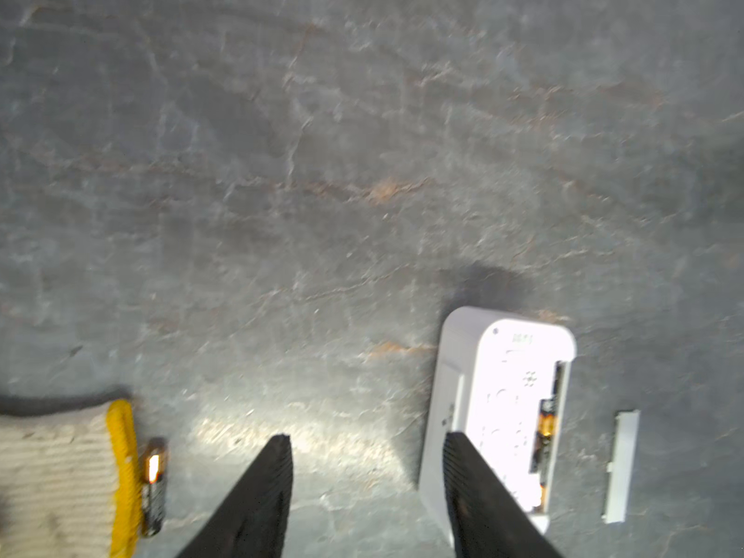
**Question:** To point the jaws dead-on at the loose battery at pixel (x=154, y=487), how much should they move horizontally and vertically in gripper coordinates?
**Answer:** left 11.4 cm and down 8.7 cm

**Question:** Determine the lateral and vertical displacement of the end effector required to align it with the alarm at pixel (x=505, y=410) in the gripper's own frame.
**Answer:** right 8.7 cm and down 6.6 cm

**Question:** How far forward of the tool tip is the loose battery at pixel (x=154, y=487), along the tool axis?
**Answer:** ~4.2 cm

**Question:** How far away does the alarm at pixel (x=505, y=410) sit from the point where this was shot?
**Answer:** ~18.9 cm

